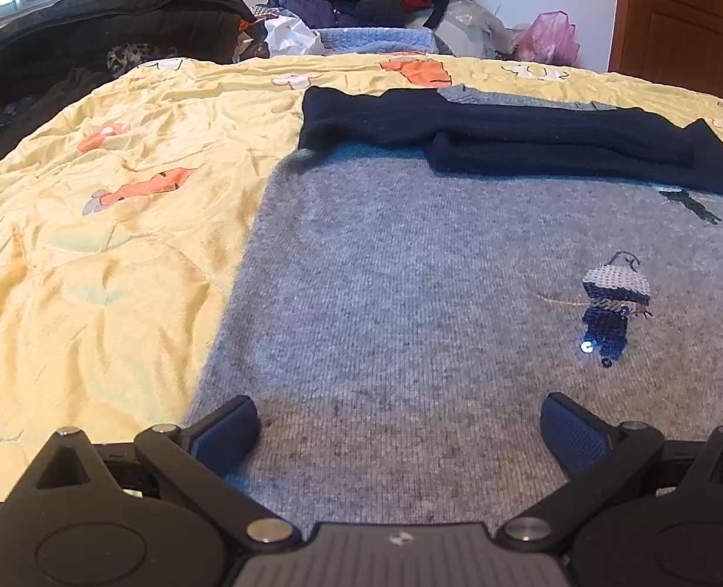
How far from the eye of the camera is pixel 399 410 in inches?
5.66

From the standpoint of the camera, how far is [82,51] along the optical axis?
1.943 ft

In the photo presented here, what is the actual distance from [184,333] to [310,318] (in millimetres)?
56

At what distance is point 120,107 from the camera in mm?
483

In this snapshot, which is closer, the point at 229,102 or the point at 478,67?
the point at 229,102

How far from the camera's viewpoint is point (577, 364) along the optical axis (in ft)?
0.50

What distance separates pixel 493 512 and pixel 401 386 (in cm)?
5.5

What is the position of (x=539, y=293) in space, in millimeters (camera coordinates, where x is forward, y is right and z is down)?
(184, 78, 0)

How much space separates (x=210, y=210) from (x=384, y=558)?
0.24 metres

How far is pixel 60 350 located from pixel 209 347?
0.08 metres

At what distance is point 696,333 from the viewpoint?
15.7 centimetres

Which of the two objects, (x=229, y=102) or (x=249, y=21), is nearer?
(x=229, y=102)

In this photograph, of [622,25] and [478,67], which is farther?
[622,25]

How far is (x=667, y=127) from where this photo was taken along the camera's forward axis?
31.4 centimetres

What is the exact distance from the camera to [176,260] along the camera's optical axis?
0.22 m

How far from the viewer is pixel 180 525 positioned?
5.8 cm

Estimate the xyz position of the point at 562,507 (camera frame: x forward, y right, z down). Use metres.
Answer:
(0.062, 0.033, 0.036)
